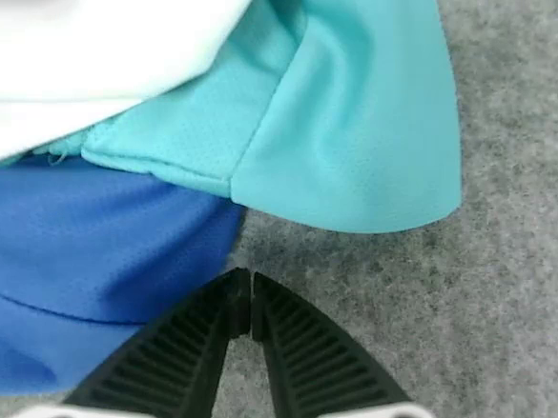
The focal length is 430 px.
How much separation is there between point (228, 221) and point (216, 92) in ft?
0.13

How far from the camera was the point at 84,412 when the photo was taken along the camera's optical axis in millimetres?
72

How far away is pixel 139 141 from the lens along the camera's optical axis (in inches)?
4.78

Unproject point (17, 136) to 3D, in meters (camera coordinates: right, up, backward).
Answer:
(-0.077, 0.021, -0.127)

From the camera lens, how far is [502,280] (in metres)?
0.14

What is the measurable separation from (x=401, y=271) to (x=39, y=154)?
0.12 metres

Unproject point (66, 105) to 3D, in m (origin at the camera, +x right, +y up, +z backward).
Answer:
(-0.062, 0.030, -0.126)

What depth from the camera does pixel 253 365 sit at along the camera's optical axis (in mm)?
135

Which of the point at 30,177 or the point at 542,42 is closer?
the point at 30,177

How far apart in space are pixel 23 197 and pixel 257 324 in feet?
0.24

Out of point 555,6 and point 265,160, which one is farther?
point 555,6

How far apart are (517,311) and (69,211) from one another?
0.14 meters

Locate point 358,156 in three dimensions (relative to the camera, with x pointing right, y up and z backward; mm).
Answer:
(22, 14, -119)

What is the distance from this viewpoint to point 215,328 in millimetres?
103

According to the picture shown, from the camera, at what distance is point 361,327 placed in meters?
0.14

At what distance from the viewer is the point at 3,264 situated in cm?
11.6

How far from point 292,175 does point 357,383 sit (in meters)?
0.06

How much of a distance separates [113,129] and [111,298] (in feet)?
0.15

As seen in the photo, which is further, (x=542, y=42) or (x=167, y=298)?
(x=542, y=42)

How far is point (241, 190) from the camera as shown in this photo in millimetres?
119

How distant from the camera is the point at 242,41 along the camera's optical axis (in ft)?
0.42
